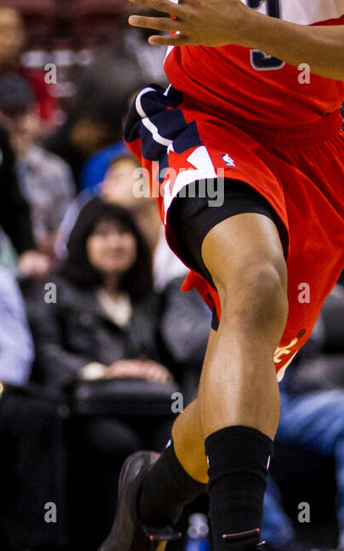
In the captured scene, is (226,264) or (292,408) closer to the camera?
(226,264)

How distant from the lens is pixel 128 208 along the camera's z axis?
8.01 meters

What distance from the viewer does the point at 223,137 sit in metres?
4.08

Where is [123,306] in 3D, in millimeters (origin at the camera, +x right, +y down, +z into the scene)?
(-219, 142, 8032)

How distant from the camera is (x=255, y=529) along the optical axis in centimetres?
369

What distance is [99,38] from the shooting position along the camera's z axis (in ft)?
36.3

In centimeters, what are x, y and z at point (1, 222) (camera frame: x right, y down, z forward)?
(-84, -26, 871)

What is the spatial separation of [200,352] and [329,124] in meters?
3.39

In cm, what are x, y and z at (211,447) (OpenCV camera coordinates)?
(8, 37, 376)

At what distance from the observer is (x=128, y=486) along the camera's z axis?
4.63 metres

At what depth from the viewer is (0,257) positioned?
872 cm

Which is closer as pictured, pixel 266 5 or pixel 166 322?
pixel 266 5

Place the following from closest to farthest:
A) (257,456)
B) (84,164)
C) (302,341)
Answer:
(257,456) → (302,341) → (84,164)

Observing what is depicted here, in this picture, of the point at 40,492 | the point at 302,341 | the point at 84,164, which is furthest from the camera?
the point at 84,164

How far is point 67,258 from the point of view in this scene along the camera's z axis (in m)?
7.99

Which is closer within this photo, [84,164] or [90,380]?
[90,380]

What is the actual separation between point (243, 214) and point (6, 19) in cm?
605

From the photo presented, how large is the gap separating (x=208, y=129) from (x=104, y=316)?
3906mm

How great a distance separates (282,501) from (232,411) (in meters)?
4.20

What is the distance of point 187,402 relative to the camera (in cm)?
774

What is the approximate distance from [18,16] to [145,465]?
576 centimetres

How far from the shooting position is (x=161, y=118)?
423 centimetres

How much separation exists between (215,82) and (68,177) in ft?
17.0
